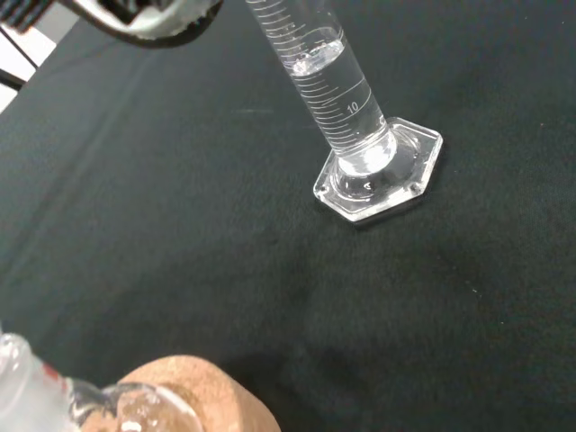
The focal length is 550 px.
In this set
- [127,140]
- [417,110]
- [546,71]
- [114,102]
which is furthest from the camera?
[114,102]

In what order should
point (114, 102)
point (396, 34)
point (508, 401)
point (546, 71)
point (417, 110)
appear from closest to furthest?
point (508, 401) → point (546, 71) → point (417, 110) → point (396, 34) → point (114, 102)

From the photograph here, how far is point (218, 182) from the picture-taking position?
31.8 centimetres

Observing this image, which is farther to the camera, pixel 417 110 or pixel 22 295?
pixel 22 295

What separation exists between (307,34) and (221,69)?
9.02 inches

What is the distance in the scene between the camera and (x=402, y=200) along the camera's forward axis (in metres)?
0.23

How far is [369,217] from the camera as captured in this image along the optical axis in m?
0.24

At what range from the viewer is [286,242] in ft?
0.84

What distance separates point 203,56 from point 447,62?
0.759 ft

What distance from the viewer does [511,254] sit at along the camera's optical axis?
0.19 m

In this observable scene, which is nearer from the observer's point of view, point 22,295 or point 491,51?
point 491,51

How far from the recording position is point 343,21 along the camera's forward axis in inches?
14.61

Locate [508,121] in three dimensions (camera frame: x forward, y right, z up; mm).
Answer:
(236, 93, 41)

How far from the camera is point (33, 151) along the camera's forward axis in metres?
0.50

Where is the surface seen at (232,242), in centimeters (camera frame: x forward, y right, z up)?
(27.5, -2.9, -1.3)

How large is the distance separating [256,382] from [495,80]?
0.17m

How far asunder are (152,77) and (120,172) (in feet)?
0.41

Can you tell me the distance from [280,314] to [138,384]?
2.65 inches

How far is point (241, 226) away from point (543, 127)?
14.4cm

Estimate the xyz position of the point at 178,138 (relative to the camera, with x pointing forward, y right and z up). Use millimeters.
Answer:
(379, -77, 55)

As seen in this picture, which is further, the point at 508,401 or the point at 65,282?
the point at 65,282

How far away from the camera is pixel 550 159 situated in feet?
0.70

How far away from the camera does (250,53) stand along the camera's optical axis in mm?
411
